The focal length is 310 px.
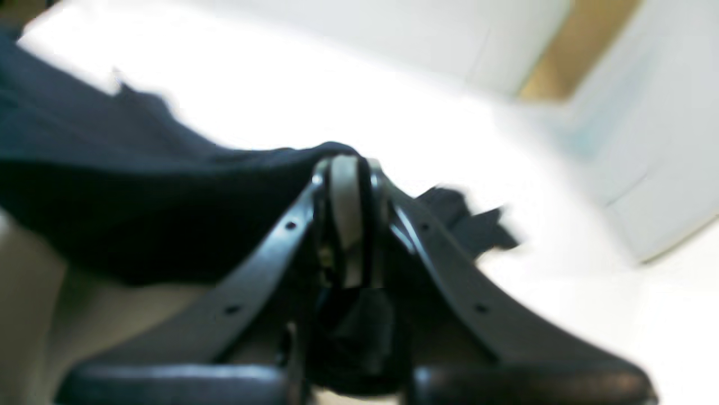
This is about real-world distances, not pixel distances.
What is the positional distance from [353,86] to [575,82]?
43.6cm

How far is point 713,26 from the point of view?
0.363m

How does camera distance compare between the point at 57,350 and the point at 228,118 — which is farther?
the point at 228,118

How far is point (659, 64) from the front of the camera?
42.5 cm

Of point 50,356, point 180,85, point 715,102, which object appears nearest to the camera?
point 50,356

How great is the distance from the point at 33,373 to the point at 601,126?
73.7 cm

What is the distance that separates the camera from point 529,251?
1.300ft

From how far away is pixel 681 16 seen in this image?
1.334 ft

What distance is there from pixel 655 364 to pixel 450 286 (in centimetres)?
43.6

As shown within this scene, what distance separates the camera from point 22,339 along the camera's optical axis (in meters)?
0.214

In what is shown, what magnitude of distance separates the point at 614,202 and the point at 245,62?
633 millimetres

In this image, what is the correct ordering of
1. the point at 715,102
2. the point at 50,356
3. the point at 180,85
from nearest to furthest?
the point at 50,356 → the point at 715,102 → the point at 180,85

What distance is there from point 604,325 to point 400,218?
0.398 metres

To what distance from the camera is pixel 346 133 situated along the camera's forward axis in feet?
1.555

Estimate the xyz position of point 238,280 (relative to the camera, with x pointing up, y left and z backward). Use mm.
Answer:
(-16, 26, -66)

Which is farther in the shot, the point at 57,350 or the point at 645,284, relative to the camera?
the point at 645,284

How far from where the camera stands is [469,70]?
23.40 inches

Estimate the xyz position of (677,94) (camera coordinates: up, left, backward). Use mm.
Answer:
(139, -409, -390)

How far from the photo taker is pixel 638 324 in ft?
1.176

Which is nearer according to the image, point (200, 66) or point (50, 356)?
point (50, 356)

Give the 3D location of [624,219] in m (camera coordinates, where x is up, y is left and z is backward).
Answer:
(-0.024, -0.372, -0.429)

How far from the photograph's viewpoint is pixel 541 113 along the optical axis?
62.4cm

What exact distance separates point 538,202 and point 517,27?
0.308 meters
